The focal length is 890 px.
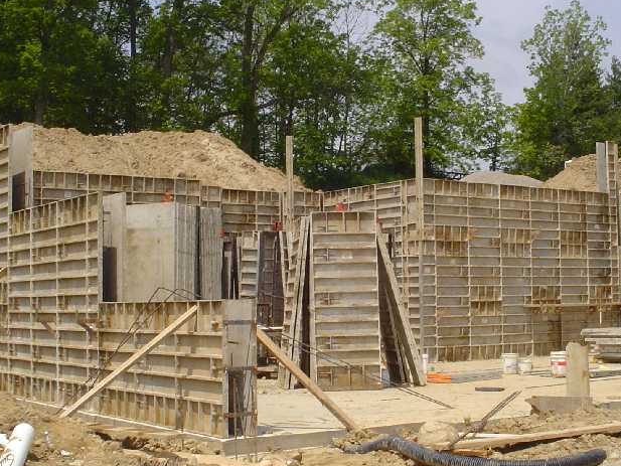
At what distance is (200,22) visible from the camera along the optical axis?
47.1 meters

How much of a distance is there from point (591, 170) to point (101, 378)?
32708mm

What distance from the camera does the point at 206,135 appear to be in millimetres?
34380

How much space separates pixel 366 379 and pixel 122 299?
18.0 feet

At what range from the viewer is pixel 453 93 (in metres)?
48.5

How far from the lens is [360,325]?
17550 mm

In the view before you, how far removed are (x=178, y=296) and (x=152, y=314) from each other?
5.97 ft

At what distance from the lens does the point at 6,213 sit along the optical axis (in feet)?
56.7

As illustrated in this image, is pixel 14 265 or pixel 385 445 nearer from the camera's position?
pixel 385 445

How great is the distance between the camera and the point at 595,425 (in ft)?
35.2

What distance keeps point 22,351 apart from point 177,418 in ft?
19.7

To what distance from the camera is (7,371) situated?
667 inches

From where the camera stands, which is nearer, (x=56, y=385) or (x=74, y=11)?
(x=56, y=385)

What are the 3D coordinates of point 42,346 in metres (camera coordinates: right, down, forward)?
(-4.70, 2.00, 15.55)

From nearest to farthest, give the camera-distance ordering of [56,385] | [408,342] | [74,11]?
[56,385], [408,342], [74,11]

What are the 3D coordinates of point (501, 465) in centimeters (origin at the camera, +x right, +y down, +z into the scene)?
(193, 234, 886)

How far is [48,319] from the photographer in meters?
15.3

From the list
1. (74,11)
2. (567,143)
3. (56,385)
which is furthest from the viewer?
(567,143)

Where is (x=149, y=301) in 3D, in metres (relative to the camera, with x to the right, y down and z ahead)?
(-2.40, 1.02, 13.20)

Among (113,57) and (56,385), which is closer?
(56,385)

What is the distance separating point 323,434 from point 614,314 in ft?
61.7

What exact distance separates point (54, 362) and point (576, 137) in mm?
47301

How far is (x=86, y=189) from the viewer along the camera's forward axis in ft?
68.2
